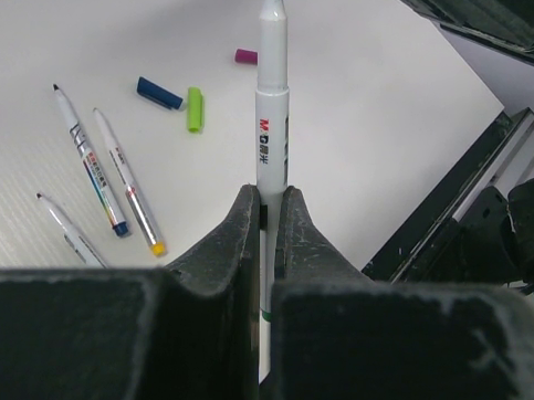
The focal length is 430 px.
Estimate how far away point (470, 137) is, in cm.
55.8
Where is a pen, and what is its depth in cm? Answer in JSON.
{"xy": [90, 160], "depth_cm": 32.8}
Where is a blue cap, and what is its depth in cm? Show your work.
Location: (148, 90)
Edges: (137, 84), (179, 106)
Apparent size = sqrt((179 - 137)^2 + (106 - 84)^2) = 47 px
True size: about 4.0 cm
Depth = focal length * true size / apparent size = 430 * 4.0 / 47 = 36.6 cm
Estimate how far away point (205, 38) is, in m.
0.435
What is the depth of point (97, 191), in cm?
32.1
